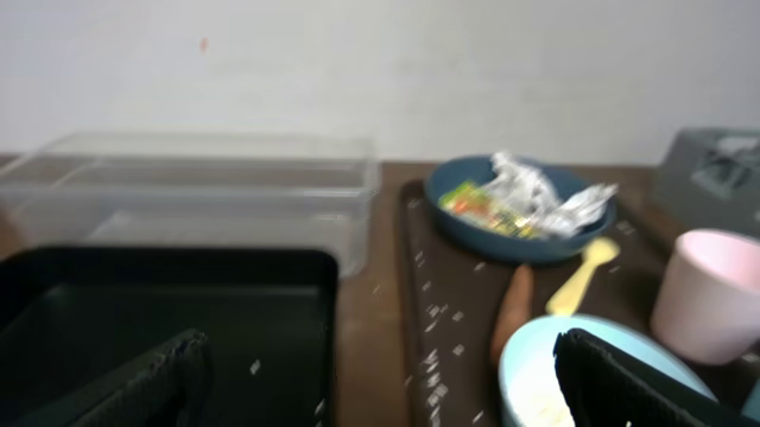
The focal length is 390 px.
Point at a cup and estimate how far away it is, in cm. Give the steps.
Location: (705, 316)
Edges: (705, 230), (705, 363)
Size in pixels = 363 - 230 = 133 px
Real size ≈ 10.3 cm
Distance from the camera = focal length × real size / size in pixels = 390 × 10.3 / 133 = 30.2 cm
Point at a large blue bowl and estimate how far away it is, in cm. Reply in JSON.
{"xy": [511, 249], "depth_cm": 37.0}
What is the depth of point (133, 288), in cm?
33.9
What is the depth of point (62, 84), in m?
0.54
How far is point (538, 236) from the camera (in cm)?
41.0
